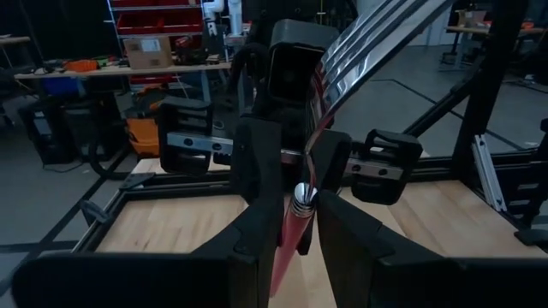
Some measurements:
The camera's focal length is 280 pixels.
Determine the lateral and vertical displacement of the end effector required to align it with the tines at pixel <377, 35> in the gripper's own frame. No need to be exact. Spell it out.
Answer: Right by nineteen millimetres, up by sixty-one millimetres
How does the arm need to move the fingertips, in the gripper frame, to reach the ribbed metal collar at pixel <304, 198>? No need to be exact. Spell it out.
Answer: Right by one millimetre, up by one millimetre, forward by three millimetres
